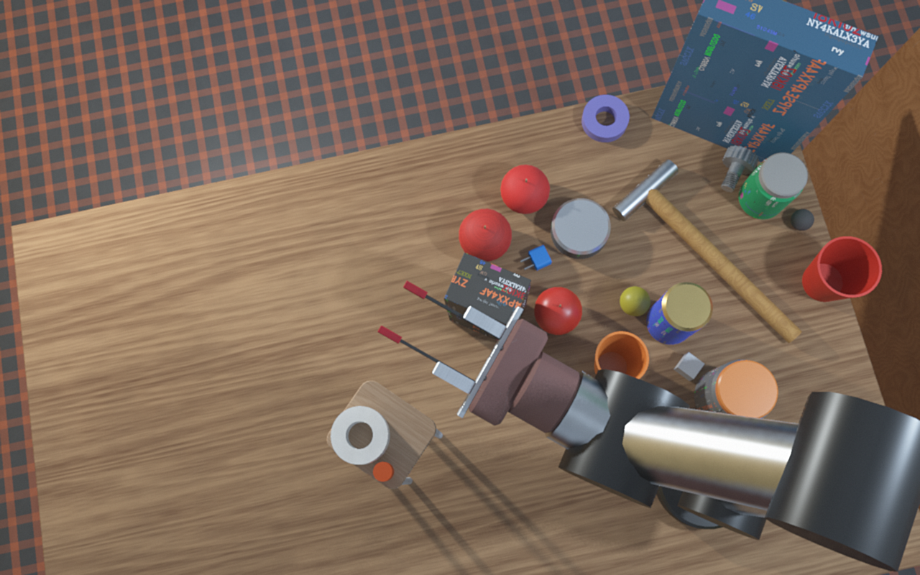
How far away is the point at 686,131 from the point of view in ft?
4.19

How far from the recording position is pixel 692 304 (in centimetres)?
109.8

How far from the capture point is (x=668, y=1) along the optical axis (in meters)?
2.13

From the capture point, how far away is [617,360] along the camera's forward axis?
47.36 inches

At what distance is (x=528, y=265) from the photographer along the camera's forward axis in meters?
1.24

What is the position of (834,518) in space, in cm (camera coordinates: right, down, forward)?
(27.5, 16.9, 61.7)

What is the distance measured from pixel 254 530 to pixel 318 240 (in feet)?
1.40

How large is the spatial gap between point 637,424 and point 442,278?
0.51m

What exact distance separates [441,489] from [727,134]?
65.7cm

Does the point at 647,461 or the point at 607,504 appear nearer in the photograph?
the point at 647,461

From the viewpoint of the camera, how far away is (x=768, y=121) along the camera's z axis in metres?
1.15

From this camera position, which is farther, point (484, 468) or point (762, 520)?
point (484, 468)

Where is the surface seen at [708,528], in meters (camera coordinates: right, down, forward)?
(0.331, 0.321, 1.122)

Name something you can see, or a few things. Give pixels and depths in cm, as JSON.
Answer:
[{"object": "can", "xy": [580, 228], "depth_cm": 121.5}, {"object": "box", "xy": [761, 74], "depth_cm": 105.2}]

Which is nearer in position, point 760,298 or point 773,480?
point 773,480

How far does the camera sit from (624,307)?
1.19m

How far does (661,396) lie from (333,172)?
671 mm

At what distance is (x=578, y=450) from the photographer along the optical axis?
0.82 metres
